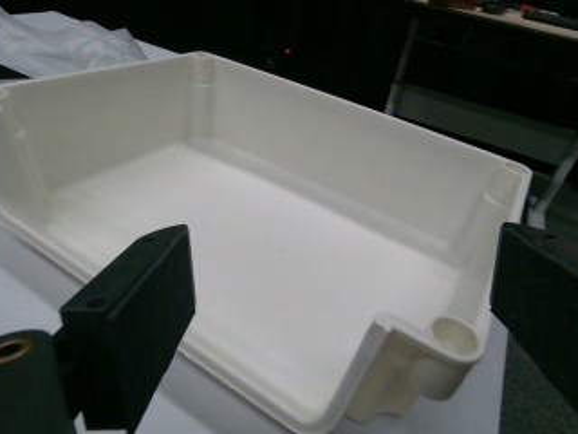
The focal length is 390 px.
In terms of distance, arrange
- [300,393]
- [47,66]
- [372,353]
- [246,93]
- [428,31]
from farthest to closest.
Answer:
[428,31] → [47,66] → [246,93] → [300,393] → [372,353]

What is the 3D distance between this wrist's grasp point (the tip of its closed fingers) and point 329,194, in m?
0.233

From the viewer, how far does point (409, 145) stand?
11.57 inches

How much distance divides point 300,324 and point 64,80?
0.224 metres

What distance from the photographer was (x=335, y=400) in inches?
5.67

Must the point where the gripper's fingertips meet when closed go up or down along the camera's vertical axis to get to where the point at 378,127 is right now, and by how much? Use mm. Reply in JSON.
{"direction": "up", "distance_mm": 76}

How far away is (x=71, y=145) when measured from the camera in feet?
0.958

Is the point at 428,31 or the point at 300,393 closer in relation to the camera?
the point at 300,393

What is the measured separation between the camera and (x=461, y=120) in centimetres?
181.4

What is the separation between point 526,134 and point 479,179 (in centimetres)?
174.9

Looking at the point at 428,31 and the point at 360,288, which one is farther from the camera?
the point at 428,31

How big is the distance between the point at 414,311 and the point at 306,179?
15.6cm

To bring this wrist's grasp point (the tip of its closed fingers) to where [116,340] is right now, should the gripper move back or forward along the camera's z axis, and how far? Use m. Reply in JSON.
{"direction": "back", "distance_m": 0.048}

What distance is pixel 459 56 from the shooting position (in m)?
1.839

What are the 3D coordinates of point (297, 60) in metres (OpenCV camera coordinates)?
(0.050, -0.909, 2.280)

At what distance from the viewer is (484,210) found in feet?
0.891

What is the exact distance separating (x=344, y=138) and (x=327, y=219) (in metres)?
0.068

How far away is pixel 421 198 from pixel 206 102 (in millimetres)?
217

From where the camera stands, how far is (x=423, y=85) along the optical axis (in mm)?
1976

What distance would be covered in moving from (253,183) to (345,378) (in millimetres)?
231

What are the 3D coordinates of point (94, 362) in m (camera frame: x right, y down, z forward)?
(-0.031, 0.023, 0.065)

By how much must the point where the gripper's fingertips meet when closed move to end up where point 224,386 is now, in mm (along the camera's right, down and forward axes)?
(-46, 76, 81)

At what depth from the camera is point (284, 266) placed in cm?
26.6

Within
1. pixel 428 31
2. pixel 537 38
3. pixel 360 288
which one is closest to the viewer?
pixel 360 288

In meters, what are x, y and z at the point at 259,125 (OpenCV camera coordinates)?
(-0.027, -0.083, 0.361)

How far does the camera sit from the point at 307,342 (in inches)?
8.63

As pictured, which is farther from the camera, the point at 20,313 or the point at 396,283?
the point at 396,283
